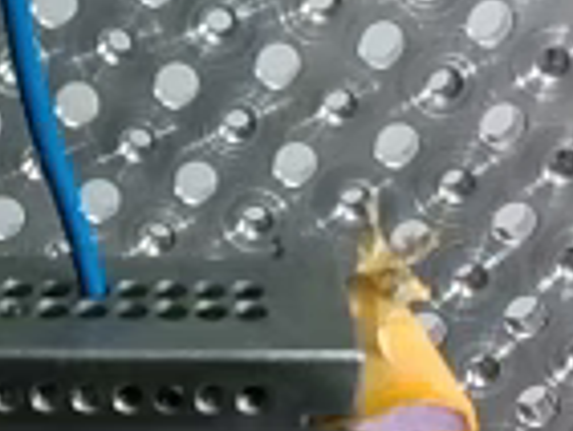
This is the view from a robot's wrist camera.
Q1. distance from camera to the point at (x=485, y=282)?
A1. 25.4 centimetres

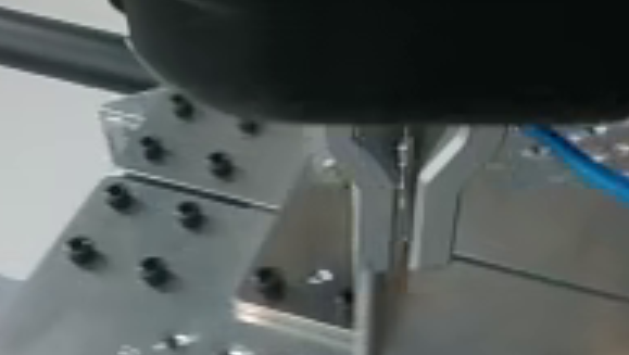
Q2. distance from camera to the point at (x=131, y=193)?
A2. 39.2 centimetres

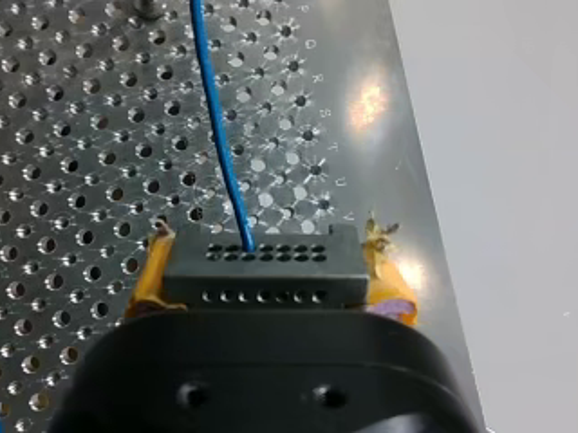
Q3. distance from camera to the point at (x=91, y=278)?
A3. 29.0 centimetres

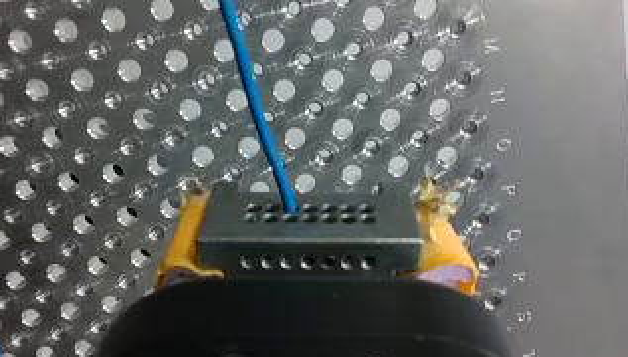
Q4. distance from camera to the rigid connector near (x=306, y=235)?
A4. 11.7 centimetres

